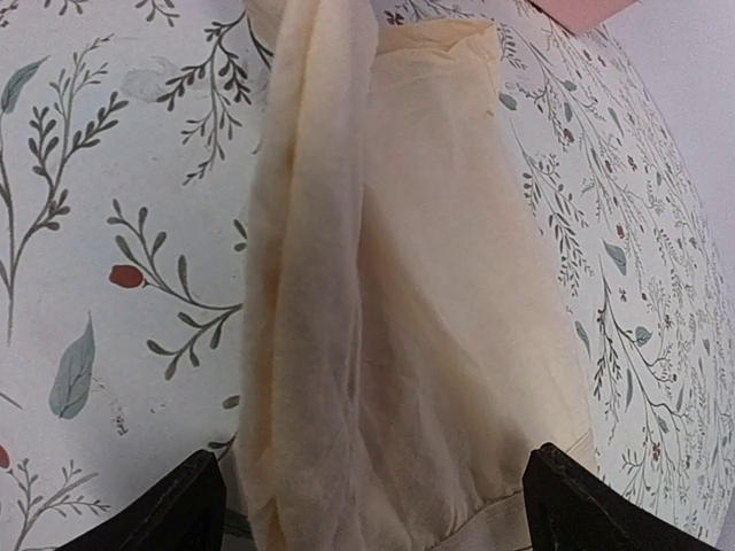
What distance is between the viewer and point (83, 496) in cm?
7.9

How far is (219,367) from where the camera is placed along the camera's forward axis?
108 millimetres

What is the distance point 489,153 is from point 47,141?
191 mm

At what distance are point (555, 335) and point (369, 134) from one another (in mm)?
128

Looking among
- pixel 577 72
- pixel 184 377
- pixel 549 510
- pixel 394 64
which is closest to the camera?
pixel 549 510

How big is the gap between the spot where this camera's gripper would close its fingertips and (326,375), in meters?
0.033

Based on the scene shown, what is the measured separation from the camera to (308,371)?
0.370 feet

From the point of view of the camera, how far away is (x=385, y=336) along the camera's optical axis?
0.434ft

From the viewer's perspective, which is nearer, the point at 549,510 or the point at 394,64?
the point at 549,510

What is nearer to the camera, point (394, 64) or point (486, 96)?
point (394, 64)

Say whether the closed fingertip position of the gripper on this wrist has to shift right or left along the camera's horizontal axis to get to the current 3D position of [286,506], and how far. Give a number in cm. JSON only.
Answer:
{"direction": "left", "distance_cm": 2.6}

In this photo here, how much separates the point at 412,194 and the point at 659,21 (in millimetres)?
514

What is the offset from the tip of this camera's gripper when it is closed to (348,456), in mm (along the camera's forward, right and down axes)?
(21, -8, 6)

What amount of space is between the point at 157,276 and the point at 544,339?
0.164 meters

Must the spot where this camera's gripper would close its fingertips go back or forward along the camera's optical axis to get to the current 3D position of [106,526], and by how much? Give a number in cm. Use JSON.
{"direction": "back", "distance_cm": 4.1}

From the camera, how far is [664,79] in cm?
38.1

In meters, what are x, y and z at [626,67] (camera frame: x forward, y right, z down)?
(0.386, 0.336, -0.268)

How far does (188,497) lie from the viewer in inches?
2.92

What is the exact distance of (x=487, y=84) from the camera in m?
0.197

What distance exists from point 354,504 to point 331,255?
0.082 m

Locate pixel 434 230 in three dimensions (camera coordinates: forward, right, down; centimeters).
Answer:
(15.5, 2.6, -1.7)

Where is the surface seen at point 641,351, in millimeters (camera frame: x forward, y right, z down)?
(222, 188, 55)

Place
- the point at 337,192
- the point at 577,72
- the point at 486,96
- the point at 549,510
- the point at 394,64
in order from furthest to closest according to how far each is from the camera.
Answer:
the point at 577,72 > the point at 486,96 > the point at 394,64 > the point at 337,192 > the point at 549,510

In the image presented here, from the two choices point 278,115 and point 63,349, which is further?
point 278,115

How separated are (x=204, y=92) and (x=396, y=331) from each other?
11.2cm

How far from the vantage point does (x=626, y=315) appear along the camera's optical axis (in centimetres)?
21.9

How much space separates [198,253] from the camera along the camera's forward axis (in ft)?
0.372
